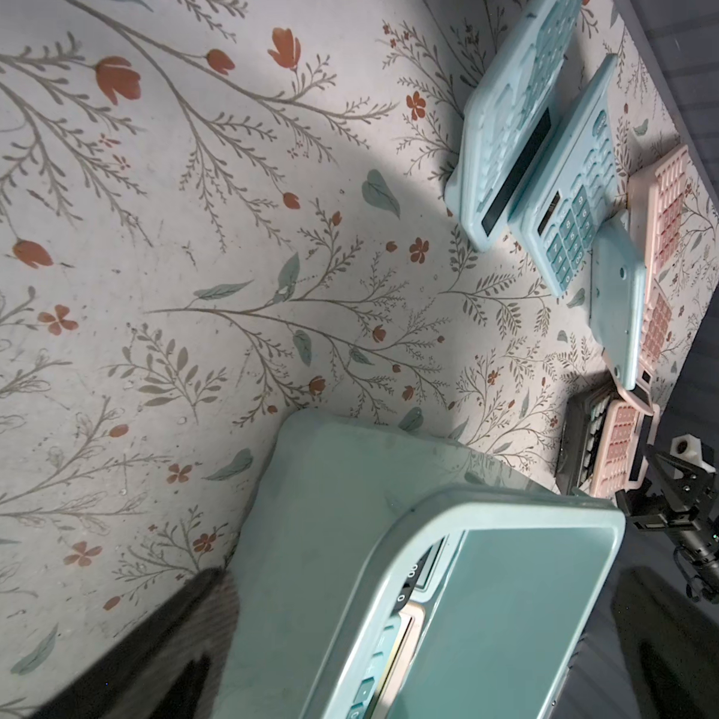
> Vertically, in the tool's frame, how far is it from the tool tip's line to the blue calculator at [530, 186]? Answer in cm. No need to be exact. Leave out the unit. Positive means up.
6
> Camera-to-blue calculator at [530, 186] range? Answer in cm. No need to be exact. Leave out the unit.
29
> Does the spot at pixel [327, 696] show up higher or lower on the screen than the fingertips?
lower
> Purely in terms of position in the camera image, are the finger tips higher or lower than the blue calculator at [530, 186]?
lower
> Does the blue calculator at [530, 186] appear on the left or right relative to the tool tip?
right
